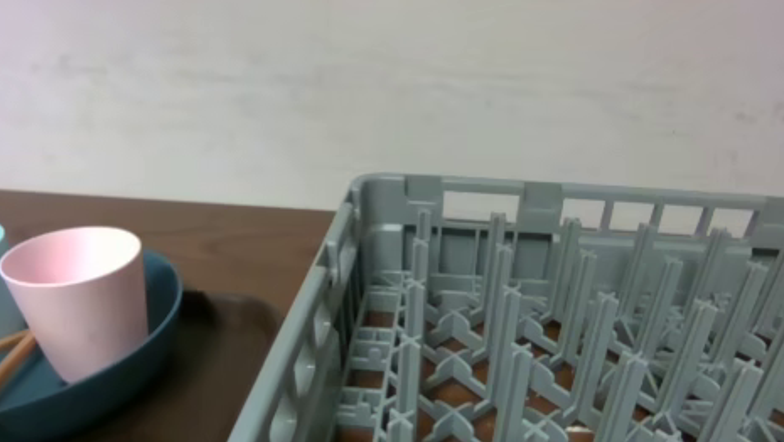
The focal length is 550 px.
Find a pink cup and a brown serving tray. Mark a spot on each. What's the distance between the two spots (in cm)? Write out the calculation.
Pink cup: at (85, 314), depth ~ 30.2 cm
Brown serving tray: at (174, 424), depth ~ 32.7 cm
Gap in the image plane ~ 7.7 cm
Depth gap = 32.7 - 30.2 = 2.5 cm
Distance = sqrt(gap in the image plane**2 + depth gap**2) = sqrt(7.7**2 + 2.5**2) = 8.1 cm
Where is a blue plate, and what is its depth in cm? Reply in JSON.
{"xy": [44, 409], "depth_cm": 28.1}
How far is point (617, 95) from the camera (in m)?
0.516
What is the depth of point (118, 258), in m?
0.341
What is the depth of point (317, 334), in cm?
28.9
